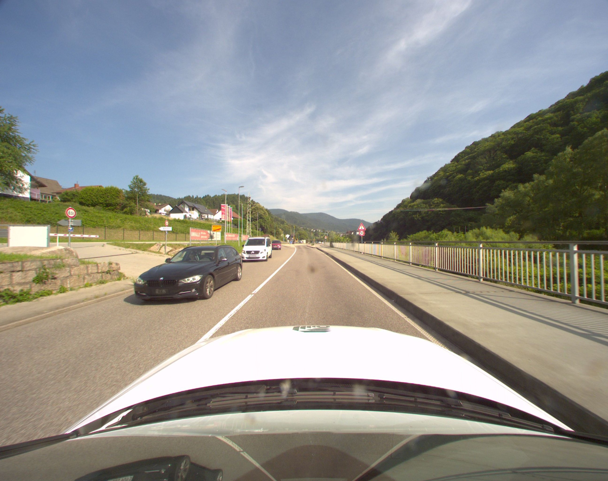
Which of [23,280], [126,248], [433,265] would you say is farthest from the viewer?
[126,248]

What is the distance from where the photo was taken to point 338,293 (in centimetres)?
651

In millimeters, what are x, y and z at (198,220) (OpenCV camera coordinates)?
(-37776, -6299, 78476)

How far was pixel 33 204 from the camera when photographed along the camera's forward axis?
3729 cm

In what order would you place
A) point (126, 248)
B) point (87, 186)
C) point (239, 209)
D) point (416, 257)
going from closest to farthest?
1. point (416, 257)
2. point (126, 248)
3. point (239, 209)
4. point (87, 186)

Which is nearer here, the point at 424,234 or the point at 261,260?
the point at 261,260

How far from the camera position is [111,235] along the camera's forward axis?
4230 centimetres

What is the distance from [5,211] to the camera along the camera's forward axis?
31738 millimetres

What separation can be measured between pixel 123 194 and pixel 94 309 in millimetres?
65205

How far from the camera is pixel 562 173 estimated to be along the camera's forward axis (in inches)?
2233

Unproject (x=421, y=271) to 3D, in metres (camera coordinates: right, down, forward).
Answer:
(4.47, 1.27, 8.95)

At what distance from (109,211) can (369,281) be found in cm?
7286

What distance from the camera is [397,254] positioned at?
44.3 ft

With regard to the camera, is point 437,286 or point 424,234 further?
point 424,234

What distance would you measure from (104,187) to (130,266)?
66097 mm

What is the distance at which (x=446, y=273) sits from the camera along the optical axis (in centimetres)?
843

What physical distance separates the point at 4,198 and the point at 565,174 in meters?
113

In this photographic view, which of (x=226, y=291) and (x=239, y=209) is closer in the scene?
(x=226, y=291)

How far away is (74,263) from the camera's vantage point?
7042 mm

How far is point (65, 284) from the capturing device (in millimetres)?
6739

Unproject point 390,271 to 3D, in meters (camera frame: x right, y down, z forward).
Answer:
(3.34, 1.30, 9.26)

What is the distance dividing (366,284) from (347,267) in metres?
4.78

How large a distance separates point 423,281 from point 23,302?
10536mm
